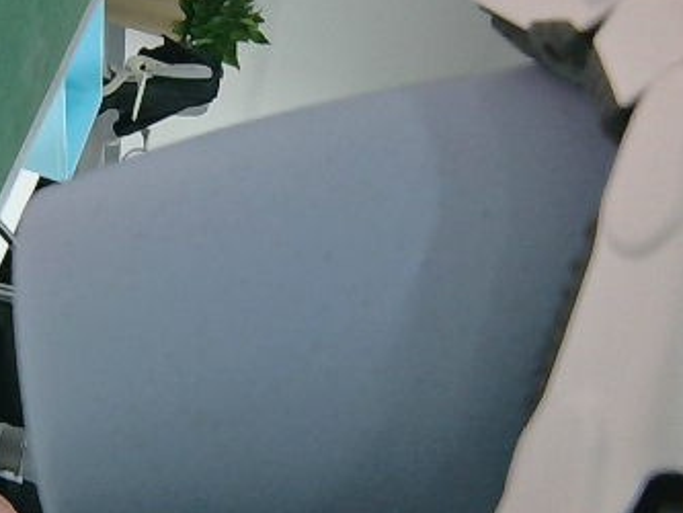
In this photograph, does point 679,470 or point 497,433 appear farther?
point 497,433

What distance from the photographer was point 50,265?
0.104 metres

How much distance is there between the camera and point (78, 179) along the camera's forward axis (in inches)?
4.36

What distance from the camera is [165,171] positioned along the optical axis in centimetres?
10.6

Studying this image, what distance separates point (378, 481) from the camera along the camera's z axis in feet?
0.320

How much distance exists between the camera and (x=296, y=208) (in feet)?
0.326

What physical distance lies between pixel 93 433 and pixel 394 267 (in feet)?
0.118

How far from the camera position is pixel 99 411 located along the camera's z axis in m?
0.098

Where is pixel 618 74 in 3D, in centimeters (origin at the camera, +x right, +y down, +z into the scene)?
(2.6, -1.7, 9.3)

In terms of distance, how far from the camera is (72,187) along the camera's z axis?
0.361 ft

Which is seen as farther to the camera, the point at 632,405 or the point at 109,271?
the point at 109,271

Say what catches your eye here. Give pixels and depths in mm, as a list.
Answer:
- pale blue cup [320, 333]: 96 mm

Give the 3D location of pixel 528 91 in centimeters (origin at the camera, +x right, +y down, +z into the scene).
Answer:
(2.0, -1.8, 10.7)

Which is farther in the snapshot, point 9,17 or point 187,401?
point 9,17

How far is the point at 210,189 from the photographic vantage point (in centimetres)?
10.2
